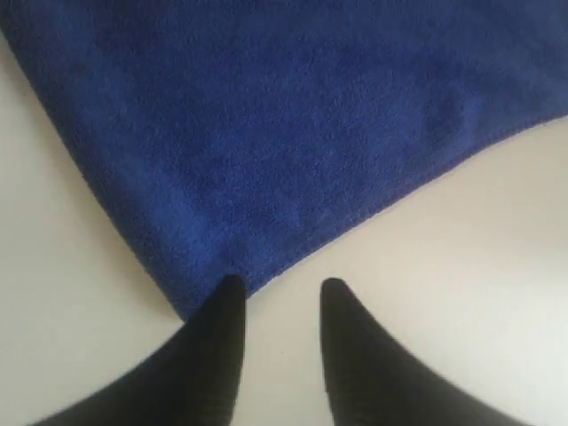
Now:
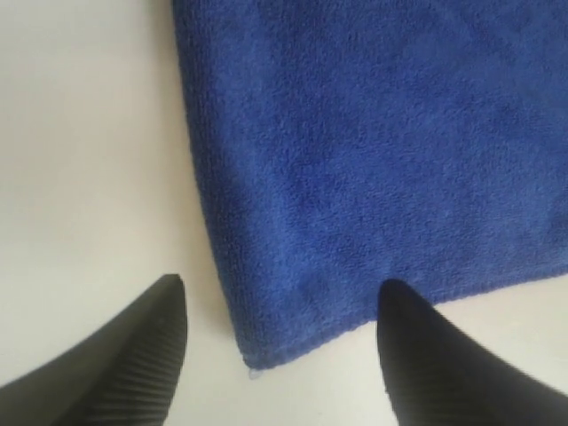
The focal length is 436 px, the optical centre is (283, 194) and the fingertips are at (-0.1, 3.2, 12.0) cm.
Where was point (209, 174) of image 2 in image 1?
[104, 192]
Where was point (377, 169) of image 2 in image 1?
[256, 138]
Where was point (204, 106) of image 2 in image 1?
[79, 140]
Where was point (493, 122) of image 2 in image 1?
[341, 63]
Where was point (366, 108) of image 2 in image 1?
[226, 92]
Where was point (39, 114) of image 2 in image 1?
out of view
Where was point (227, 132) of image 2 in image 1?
[107, 154]
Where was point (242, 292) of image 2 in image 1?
[165, 275]
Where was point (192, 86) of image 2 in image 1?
[63, 129]
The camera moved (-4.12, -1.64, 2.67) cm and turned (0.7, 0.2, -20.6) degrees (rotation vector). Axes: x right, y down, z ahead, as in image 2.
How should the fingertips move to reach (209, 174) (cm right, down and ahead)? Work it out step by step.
Match in image 1: (104, 192)
Lens distortion: small
Corrected for the turn = (104, 192) rotated by (-0.7, -0.2, 20.6) degrees = (114, 134)
Shift in x = 114 - 209 = -95 px
Pixels from centre = 114 - 283 = -169 px
Depth = (focal length * move right - pixels from centre * move ahead) / shift = (436 * (-4.12) - (-169) * 2.67) / (-95) = (-1796.32 - (-451.23)) / (-95) = -1345.09 / (-95) = 14.2 cm
Right of the camera = (x - centre x) * depth / focal length = (209 - 283) * 14.2 / 436 = -2.4 cm
Down from the camera = (y - centre y) * depth / focal length = (174 - 194) * 14.2 / 436 = -0.7 cm
Offset = (right, down, depth) - fingertips = (-2.4, -0.7, 14.2) - (-0.1, 3.2, 12.0) = (-2.3, -3.9, 2.2) cm
Between the fingers? no
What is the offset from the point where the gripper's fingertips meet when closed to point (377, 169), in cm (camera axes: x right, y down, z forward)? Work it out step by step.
Match in image 1: (256, 138)
Lens distortion: small
Corrected for the turn = (256, 138) rotated by (-0.7, -0.2, 20.6) degrees = (275, 137)
Shift in x = 275 - 377 = -102 px
Pixels from centre = 275 - 283 = -8 px
Depth = (focal length * move right - pixels from centre * move ahead) / shift = (436 * (-4.12) - (-8) * 2.67) / (-102) = (-1796.32 - (-21.36)) / (-102) = -1774.96 / (-102) = 17.4 cm
Right of the camera = (x - centre x) * depth / focal length = (377 - 283) * 17.4 / 436 = 3.8 cm
Down from the camera = (y - centre y) * depth / focal length = (169 - 194) * 17.4 / 436 = -1.0 cm
Offset = (right, down, depth) - fingertips = (3.8, -1.0, 17.4) - (-0.1, 3.2, 12.0) = (3.9, -4.2, 5.4) cm
Between the fingers? no
